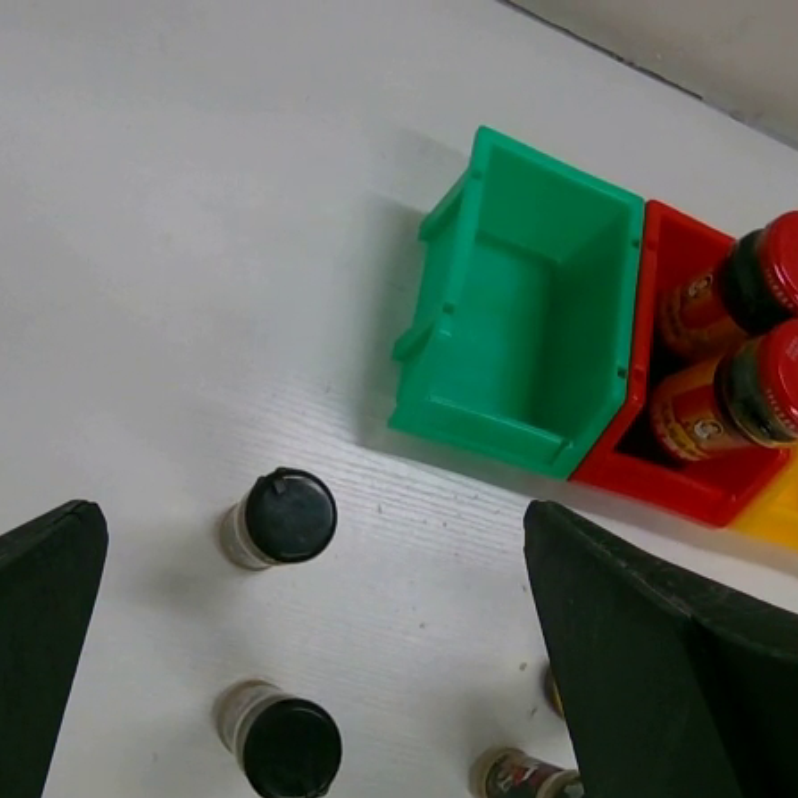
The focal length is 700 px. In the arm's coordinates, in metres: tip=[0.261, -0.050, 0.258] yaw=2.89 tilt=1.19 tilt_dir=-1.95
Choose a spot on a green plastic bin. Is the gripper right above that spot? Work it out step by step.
Green plastic bin: at (511, 352)
Spot straight below the gripper: (198, 590)
Gap right in the picture ≈ 0.199 m
Gap up in the picture ≈ 0.158 m
Picture right, in the arm's axes = (cos(yaw), sin(yaw)) = (cos(2.89), sin(2.89)) = (-0.969, 0.249)
Picture up, in the arm's axes = (-sin(yaw), cos(yaw)) = (-0.249, -0.969)
Move = gap right × picture right + gap up × picture up = 0.199 × (-0.969, 0.249) + 0.158 × (-0.249, -0.969) = (-0.232, -0.104) m
New position = tip + move = (0.261, -0.050) + (-0.232, -0.104) = (0.029, -0.154) m
Distance to move = √((-0.232)² + (-0.104)²) = 0.254 m
Lined up (within 0.02 m)? 0.254 ≥ 0.02, so no
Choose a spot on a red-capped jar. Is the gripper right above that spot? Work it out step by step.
Red-capped jar: at (789, 388)
Spot straight below the gripper: (198, 590)
Gap right in the picture ≈ 0.277 m
Gap up in the picture ≈ 0.094 m
Picture right, in the arm's axes = (cos(yaw), sin(yaw)) = (cos(2.89), sin(2.89)) = (-0.969, 0.249)
Picture up, in the arm's axes = (-sin(yaw), cos(yaw)) = (-0.249, -0.969)
Move = gap right × picture right + gap up × picture up = 0.277 × (-0.969, 0.249) + 0.094 × (-0.249, -0.969) = (-0.292, -0.022) m
New position = tip + move = (0.261, -0.050) + (-0.292, -0.022) = (-0.031, -0.072) m
Distance to move = √((-0.292)² + (-0.022)²) = 0.293 m
Lined up (within 0.02 m)? 0.293 ≥ 0.02, so no
